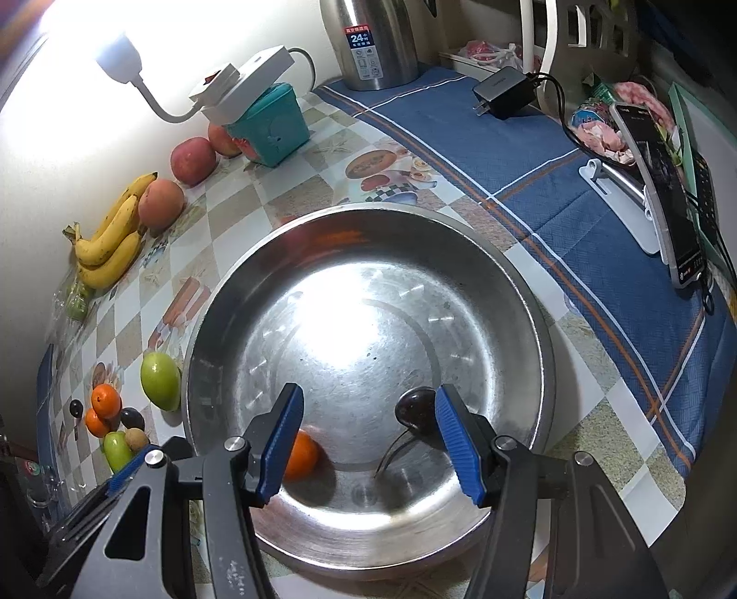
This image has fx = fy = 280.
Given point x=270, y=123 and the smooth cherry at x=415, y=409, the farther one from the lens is point x=270, y=123.
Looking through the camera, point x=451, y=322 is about 174 mm away.
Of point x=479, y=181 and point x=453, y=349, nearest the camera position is point x=453, y=349.
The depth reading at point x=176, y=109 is 281 mm.
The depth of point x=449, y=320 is 174 mm.
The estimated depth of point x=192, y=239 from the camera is 276 mm.
